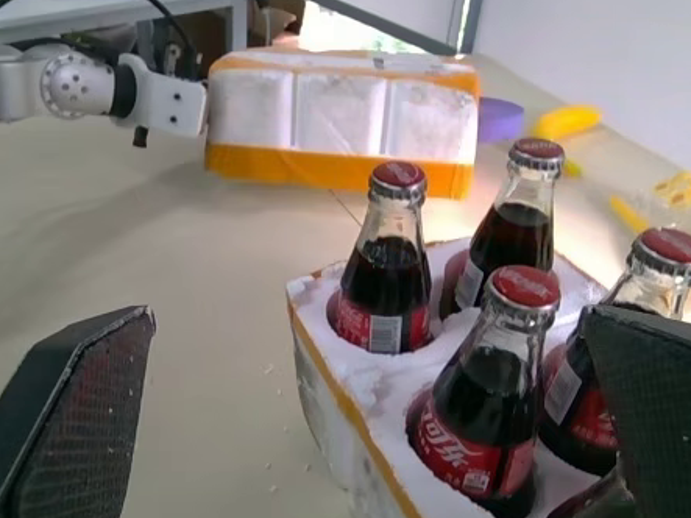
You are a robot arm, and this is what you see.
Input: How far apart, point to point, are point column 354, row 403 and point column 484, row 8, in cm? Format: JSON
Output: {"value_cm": 85.9}
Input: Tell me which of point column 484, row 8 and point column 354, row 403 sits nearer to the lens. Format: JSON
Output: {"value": "point column 354, row 403"}
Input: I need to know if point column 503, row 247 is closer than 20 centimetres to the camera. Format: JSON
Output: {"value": false}
